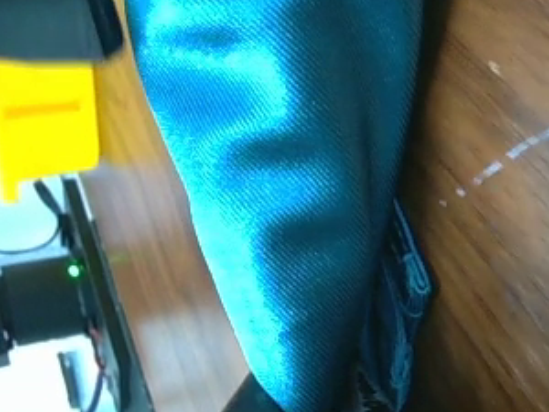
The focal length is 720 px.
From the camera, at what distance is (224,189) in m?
0.112

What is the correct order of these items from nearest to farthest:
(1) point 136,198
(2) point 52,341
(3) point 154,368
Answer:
(1) point 136,198 < (3) point 154,368 < (2) point 52,341

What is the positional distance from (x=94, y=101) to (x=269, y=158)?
34.8 centimetres

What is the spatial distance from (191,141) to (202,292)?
173mm

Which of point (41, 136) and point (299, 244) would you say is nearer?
point (299, 244)

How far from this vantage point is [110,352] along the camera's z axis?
503 mm

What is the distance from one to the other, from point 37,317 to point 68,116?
0.169 m

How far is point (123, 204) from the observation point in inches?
16.44

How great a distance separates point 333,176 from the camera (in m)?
0.108

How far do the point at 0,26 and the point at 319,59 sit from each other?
2.25 inches

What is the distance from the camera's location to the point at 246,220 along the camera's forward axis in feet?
0.364

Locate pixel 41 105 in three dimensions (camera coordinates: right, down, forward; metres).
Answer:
(-0.131, -0.056, 0.424)

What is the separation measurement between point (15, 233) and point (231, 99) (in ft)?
2.746

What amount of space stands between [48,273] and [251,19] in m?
0.469

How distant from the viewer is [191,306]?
0.302m

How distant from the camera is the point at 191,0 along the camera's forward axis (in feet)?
0.350

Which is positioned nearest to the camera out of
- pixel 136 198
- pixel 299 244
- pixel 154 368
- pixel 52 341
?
pixel 299 244

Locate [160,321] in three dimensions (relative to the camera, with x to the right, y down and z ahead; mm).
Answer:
(-59, 60, 373)

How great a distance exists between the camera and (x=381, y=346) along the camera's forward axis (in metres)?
0.134

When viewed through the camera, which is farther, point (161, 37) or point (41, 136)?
point (41, 136)

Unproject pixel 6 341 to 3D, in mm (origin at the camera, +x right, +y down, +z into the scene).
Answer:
(-191, 97, 518)

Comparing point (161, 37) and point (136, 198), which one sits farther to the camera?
point (136, 198)

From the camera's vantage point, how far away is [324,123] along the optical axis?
0.106 meters
